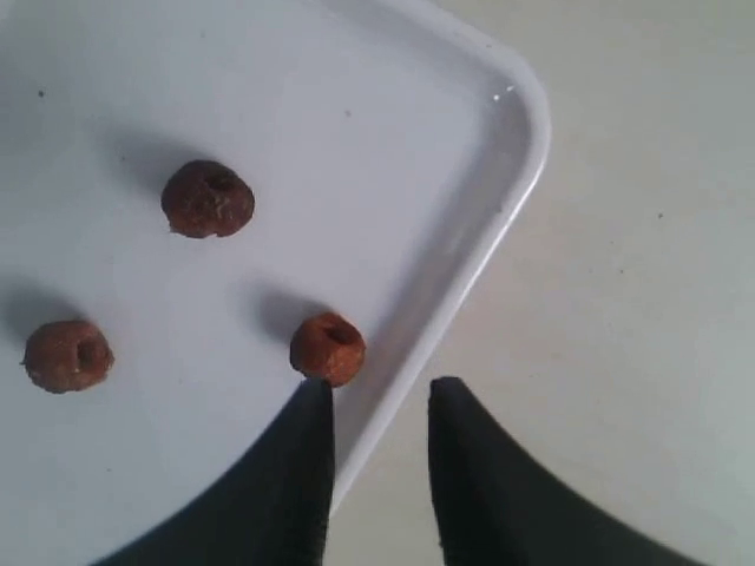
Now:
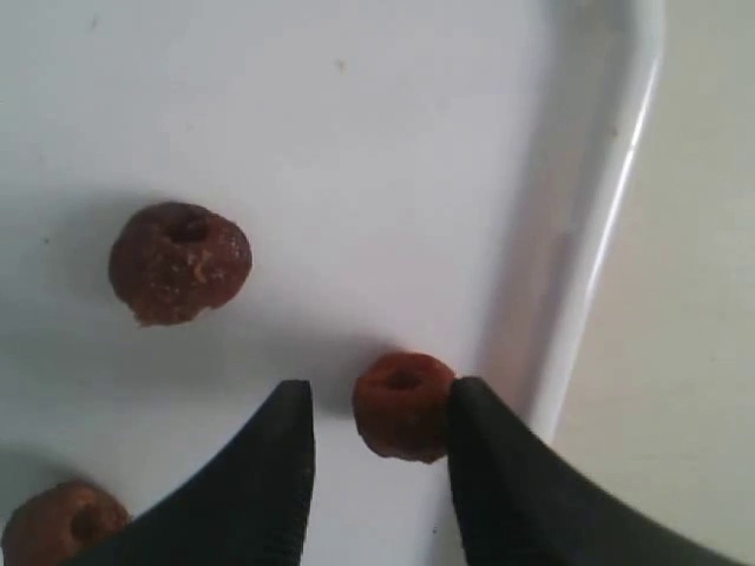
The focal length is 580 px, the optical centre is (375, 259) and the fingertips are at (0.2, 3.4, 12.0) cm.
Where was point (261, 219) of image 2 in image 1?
[267, 192]
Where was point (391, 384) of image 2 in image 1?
[329, 334]
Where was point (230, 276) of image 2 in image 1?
[236, 220]
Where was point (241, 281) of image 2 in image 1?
[241, 225]
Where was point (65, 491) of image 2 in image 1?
[80, 325]
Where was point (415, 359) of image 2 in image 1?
[345, 323]
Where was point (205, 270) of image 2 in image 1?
[223, 210]
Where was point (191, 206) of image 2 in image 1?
[227, 169]
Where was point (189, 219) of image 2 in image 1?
[223, 176]
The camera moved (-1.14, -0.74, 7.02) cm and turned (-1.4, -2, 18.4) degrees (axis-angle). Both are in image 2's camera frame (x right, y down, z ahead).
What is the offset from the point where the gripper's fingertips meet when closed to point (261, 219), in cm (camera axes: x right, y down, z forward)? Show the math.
Match in image 1: (267, 192)
Lens distortion: small
Corrected for the turn = (267, 192) rotated by (1.4, 2, -18.4) degrees = (269, 213)
Parallax in x = 269 - 261 = 8 px, too small to triangulate
Depth ≈ 13.6 cm
Right of the camera = (x - centre x) × depth / focal length = (261 - 375) × 13.6 / 580 = -2.7 cm
Down from the camera = (y - centre y) × depth / focal length = (219 - 259) × 13.6 / 580 = -0.9 cm
From the fingertips = (right, down, depth) - fingertips = (-2.7, -0.9, 13.6) - (0.2, 3.4, 12.0) = (-2.9, -4.3, 1.6) cm
Between the fingers? no
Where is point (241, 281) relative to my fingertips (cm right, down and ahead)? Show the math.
Match in image 1: (241, 225)
Lens distortion: small
Corrected for the turn = (241, 225) rotated by (1.4, 2, -18.4) degrees = (256, 252)
Parallax in y = 252 - 281 = -29 px
Pixels from centre = 252 - 259 = -7 px
Depth = (focal length × move down - pixels from centre × move ahead) / parallax = (580 × (-0.74) - (-7) × 7.02) / (-29) = (-429.2 - (-49.14)) / (-29) = -380.06 / (-29) = 13.1 cm
Right of the camera = (x - centre x) × depth / focal length = (241 - 375) × 13.1 / 580 = -3.0 cm
Down from the camera = (y - centre y) × depth / focal length = (281 - 259) × 13.1 / 580 = 0.5 cm
From the fingertips = (right, down, depth) - fingertips = (-3.0, 0.5, 13.1) - (0.2, 3.4, 12.0) = (-3.2, -2.9, 1.1) cm
Between the fingers? no
